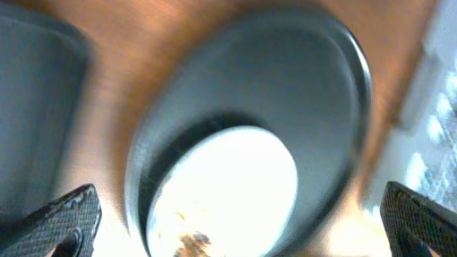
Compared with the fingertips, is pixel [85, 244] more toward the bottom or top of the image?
Pixel [85, 244] is closer to the bottom edge than the fingertips.

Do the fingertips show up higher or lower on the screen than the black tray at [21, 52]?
In the photo, the fingertips appear lower than the black tray at [21, 52].

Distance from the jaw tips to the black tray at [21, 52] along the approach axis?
4.8 in more.

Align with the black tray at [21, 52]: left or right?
Left, as far as I can tell.

